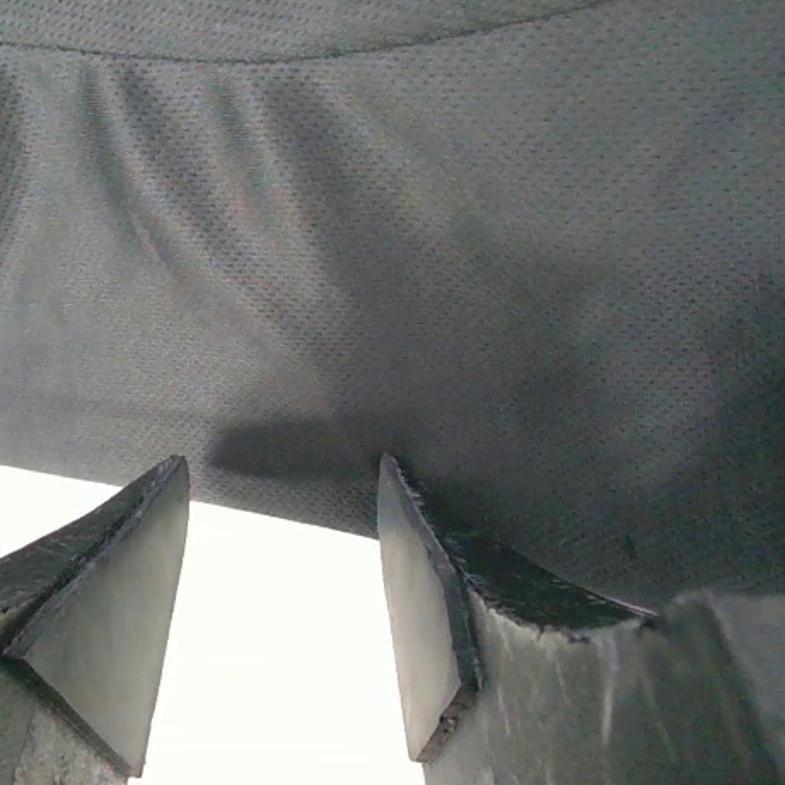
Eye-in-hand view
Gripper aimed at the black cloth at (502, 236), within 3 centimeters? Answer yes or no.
No.
